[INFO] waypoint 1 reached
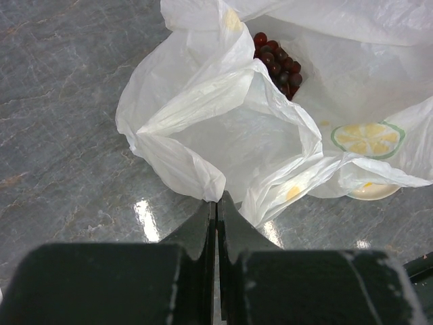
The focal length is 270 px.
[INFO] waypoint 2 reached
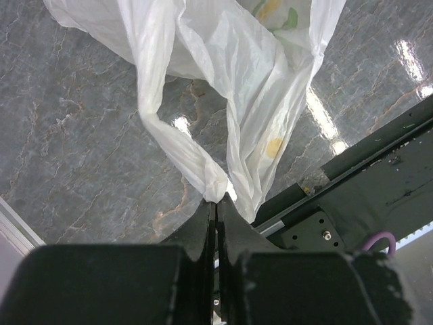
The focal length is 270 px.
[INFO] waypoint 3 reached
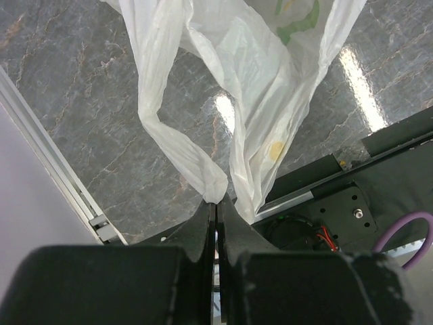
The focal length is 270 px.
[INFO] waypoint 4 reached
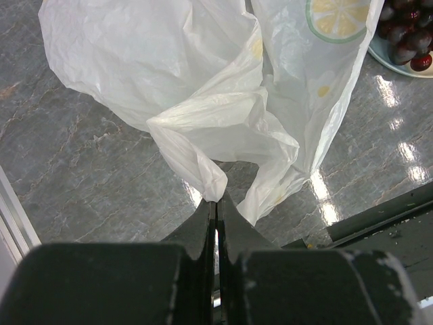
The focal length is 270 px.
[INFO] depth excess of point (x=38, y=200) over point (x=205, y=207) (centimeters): 21.9
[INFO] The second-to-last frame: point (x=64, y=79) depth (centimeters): 33.6
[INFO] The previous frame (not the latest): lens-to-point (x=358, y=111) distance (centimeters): 29.8
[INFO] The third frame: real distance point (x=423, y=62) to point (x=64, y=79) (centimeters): 41.7
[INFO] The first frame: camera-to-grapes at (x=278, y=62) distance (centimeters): 38.5
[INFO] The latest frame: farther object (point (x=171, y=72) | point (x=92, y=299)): point (x=171, y=72)
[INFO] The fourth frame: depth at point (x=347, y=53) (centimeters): 23.1
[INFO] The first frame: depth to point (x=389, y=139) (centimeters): 24.0
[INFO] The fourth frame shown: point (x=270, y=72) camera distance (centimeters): 29.5
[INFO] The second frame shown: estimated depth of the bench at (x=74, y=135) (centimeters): 31.7
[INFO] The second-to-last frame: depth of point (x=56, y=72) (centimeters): 33.5
